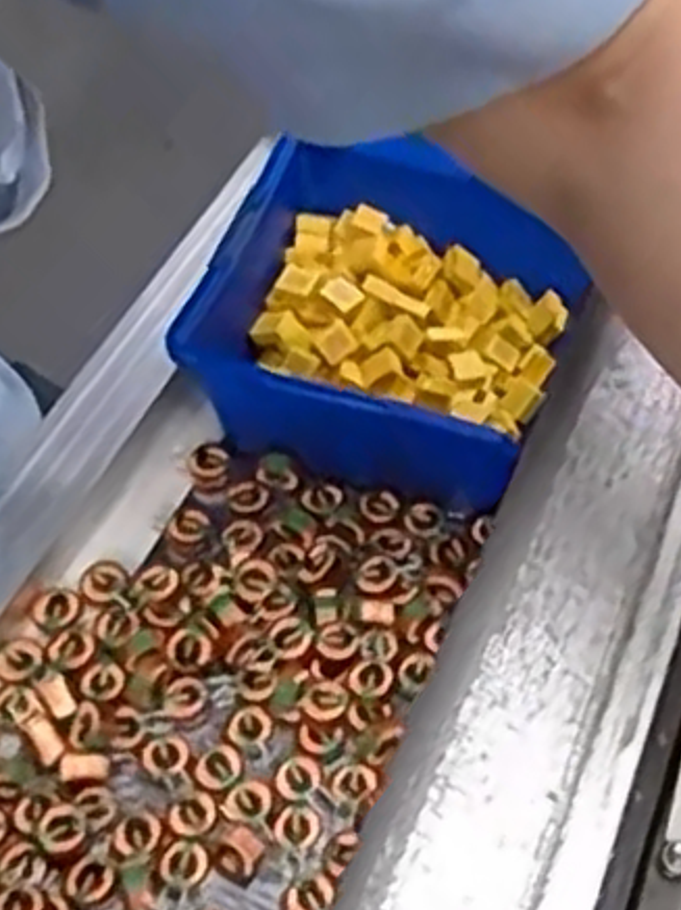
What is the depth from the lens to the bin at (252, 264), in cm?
43.1
